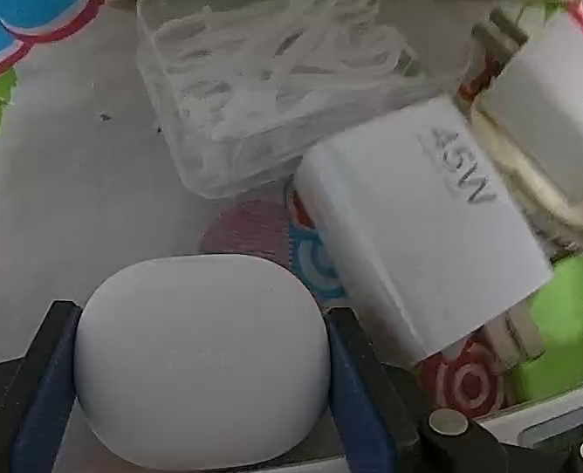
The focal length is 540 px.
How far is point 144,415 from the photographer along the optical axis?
0.100 m

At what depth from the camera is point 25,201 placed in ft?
0.435

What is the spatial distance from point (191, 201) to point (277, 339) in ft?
0.169

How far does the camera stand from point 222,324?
106mm

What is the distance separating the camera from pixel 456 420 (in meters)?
0.082

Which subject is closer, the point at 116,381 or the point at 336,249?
the point at 116,381

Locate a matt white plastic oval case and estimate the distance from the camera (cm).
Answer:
(198, 361), 10.2 cm

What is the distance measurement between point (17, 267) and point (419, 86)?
12.3cm

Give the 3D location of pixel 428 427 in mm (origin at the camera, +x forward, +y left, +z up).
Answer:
(80, -23, -30)

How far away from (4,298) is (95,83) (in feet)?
0.228

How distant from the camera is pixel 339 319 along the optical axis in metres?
0.115

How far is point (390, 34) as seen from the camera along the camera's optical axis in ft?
0.506

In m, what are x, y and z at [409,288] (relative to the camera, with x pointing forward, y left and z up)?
(0.117, -0.026, -0.012)

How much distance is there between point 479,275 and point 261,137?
6.4 centimetres

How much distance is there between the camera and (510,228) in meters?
0.125

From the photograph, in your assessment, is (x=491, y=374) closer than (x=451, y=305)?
No

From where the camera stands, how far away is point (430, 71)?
0.165 metres

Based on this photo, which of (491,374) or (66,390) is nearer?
(66,390)
